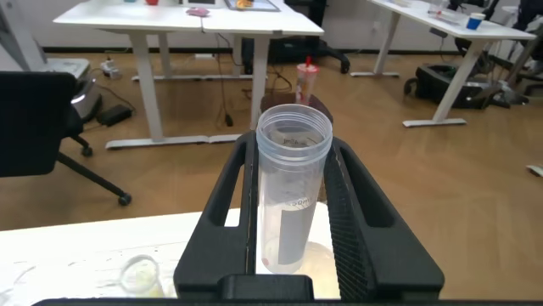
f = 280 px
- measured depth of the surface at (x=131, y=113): 6 ft
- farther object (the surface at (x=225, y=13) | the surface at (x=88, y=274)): the surface at (x=225, y=13)
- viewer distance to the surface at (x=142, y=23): 4 ft
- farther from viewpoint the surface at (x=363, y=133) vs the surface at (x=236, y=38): the surface at (x=236, y=38)
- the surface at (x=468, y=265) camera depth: 4 ft
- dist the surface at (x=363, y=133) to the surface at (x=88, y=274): 6 ft
